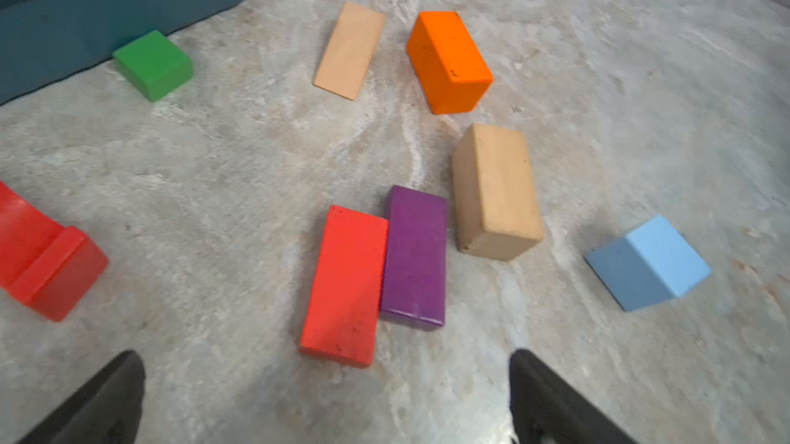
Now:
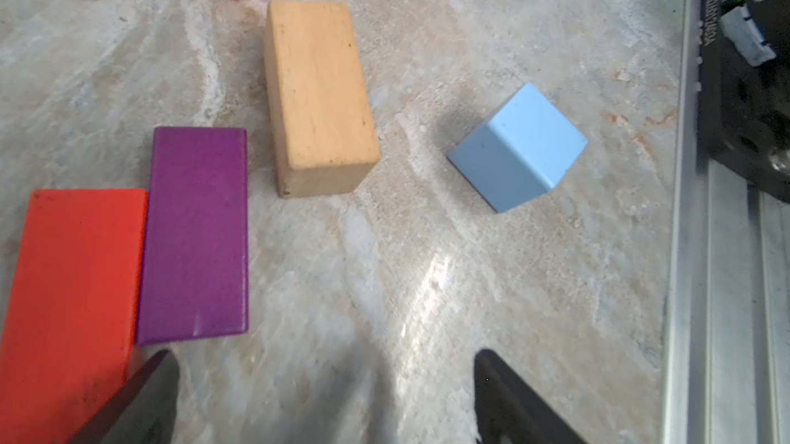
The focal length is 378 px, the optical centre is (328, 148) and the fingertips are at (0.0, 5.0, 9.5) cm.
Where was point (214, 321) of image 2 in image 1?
[425, 312]
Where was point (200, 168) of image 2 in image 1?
[420, 216]
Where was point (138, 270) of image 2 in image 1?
[382, 266]
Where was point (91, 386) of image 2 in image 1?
[357, 324]
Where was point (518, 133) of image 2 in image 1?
[650, 248]
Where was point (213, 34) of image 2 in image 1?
[419, 134]
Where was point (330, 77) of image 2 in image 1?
[511, 178]
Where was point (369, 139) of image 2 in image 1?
[537, 224]
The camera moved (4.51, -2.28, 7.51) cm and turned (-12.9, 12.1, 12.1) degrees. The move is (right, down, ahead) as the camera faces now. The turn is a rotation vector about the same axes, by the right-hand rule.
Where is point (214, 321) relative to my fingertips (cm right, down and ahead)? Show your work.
In image 1: (425, 312)
Lens distortion: small
Corrected for the turn = (425, 312) rotated by (12.9, -12.1, -12.1) degrees = (360, 202)
Disparity in x = 360 - 214 = 146 px
Pixels from centre = 360 - 328 = 32 px
Depth = (focal length * move right - pixels from centre * move ahead) / disparity = (378 * 4.51 - 32 * 7.51) / 146 = (1704.78 - 240.32) / 146 = 1464.46 / 146 = 10.0 cm
Right of the camera ~ -3.0 cm
Down from the camera ~ 4.3 cm
From the fingertips = (right, down, depth) - fingertips = (-3.0, 4.3, 10.0) - (0.0, 5.0, 9.5) = (-3.0, -0.7, 0.5) cm
If I closed now, would that point be between the fingertips? maybe
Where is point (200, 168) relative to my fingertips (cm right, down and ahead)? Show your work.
In image 1: (420, 216)
Lens distortion: small
Corrected for the turn = (420, 216) rotated by (12.9, -12.1, -12.1) degrees = (341, 118)
Disparity in x = 341 - 200 = 141 px
Pixels from centre = 341 - 328 = 13 px
Depth = (focal length * move right - pixels from centre * move ahead) / disparity = (378 * 4.51 - 13 * 7.51) / 141 = (1704.78 - 97.63) / 141 = 1607.15 / 141 = 11.4 cm
Right of the camera = (x - centre x) * depth / focal length = (200 - 328) * 11.4 / 378 = -3.9 cm
Down from the camera = (y - centre y) * depth / focal length = (168 - 148) * 11.4 / 378 = 0.6 cm
From the fingertips = (right, down, depth) - fingertips = (-3.9, 0.6, 11.4) - (0.0, 5.0, 9.5) = (-3.9, -4.4, 1.9) cm
If I closed now, would that point be between the fingertips? no
